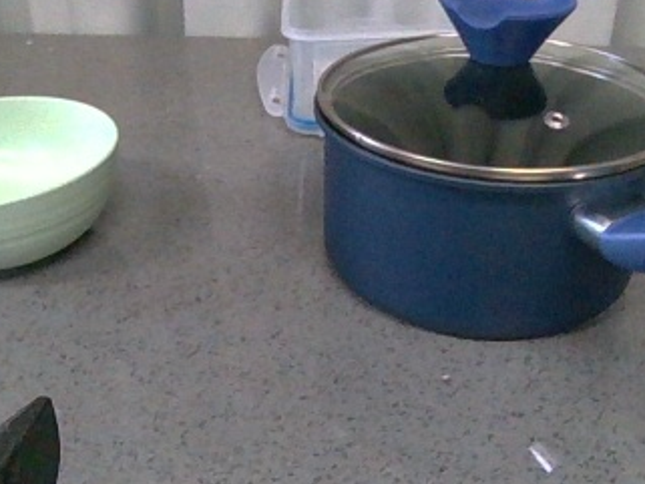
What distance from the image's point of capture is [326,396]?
33.6cm

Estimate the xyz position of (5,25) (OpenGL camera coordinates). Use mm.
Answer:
(-312, 214, -778)

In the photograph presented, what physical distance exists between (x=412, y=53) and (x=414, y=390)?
0.617ft

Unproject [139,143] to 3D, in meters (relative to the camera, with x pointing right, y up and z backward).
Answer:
(-0.127, 0.068, -0.551)

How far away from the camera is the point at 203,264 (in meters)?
0.422

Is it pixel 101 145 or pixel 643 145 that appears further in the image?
pixel 101 145

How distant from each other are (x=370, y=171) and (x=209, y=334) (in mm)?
107

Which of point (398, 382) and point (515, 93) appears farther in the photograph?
point (515, 93)

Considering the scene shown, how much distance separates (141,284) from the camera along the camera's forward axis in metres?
0.407

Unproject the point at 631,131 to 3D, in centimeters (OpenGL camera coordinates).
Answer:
(13.5, 4.8, -35.2)

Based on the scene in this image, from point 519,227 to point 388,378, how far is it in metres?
0.085

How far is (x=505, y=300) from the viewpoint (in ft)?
1.155

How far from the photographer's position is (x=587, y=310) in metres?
0.368

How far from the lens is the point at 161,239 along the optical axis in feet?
1.454

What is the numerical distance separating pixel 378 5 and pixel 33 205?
1.531ft

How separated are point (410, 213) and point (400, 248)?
2.1 centimetres

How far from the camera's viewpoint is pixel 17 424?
0.091m

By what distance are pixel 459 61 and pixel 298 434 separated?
0.210 m

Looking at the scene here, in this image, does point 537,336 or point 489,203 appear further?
point 537,336

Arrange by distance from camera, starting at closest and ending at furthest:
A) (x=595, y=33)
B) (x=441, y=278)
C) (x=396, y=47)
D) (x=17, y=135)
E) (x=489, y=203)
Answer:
(x=489, y=203)
(x=441, y=278)
(x=396, y=47)
(x=17, y=135)
(x=595, y=33)

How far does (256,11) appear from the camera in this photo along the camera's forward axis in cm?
74.3

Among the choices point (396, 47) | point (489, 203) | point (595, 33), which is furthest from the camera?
point (595, 33)

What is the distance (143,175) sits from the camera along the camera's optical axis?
508mm
